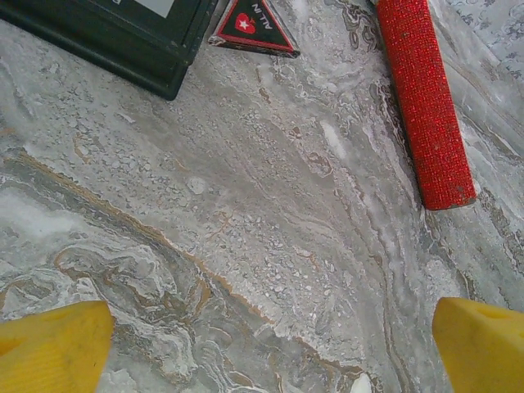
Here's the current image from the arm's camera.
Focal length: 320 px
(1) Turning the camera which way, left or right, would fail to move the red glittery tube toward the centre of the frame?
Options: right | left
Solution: left
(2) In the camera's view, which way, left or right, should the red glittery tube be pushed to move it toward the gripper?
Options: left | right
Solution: left
